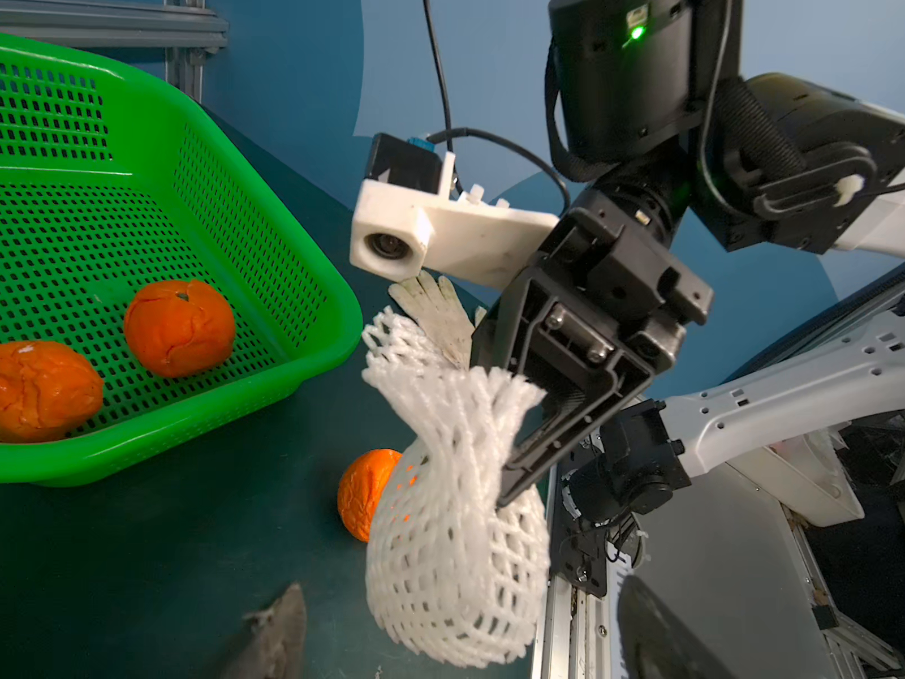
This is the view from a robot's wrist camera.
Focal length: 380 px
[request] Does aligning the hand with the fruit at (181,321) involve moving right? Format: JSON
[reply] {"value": false}
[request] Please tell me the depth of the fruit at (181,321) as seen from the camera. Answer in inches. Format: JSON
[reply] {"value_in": 10.9}
